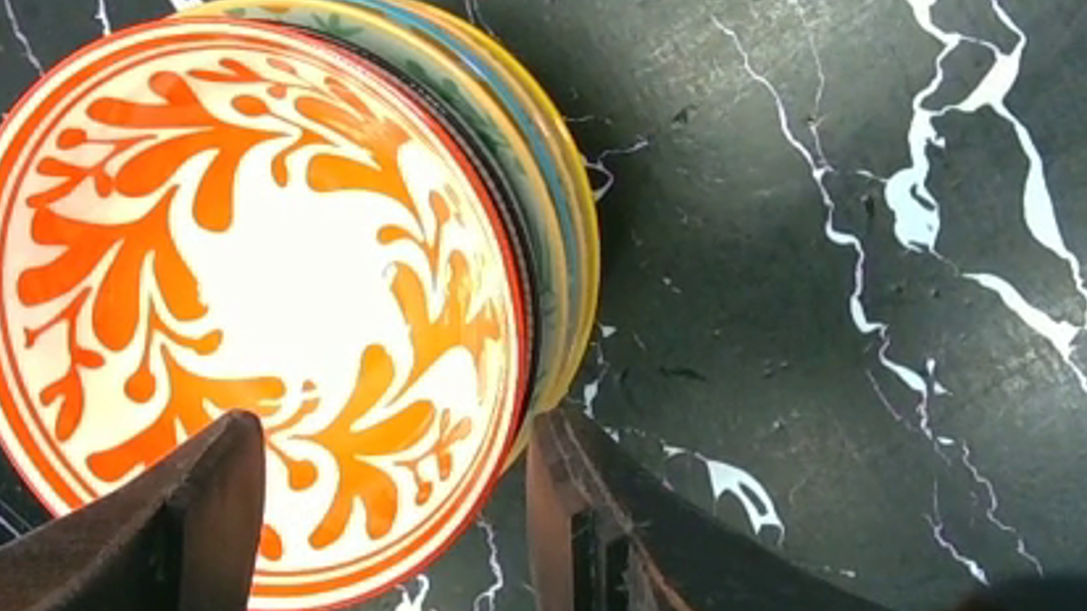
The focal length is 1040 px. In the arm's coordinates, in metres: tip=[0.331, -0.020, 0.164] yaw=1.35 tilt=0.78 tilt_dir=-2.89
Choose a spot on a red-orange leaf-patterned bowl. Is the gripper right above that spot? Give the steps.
Red-orange leaf-patterned bowl: pixel (219, 217)
Where the gripper would land: (504, 358)
Error right in the picture: about -0.074 m
Error up in the picture: about 0.020 m
Picture right, in the arm's axes = (cos(yaw), sin(yaw)) = (cos(1.35), sin(1.35)) = (0.219, 0.976)
Picture up, in the arm's axes = (-sin(yaw), cos(yaw)) = (-0.976, 0.219)
Move = error right * picture right + error up * picture up = -0.074 * (0.219, 0.976) + 0.020 * (-0.976, 0.219) = (-0.036, -0.068) m
Goal = tip + move = (0.331, -0.020) + (-0.036, -0.068) = (0.295, -0.088) m
Length of the move = sqrt((-0.036)^2 + (-0.068)^2) = 0.077 m
Lined up (within 0.02 m)? 0.077 >= 0.02, so no
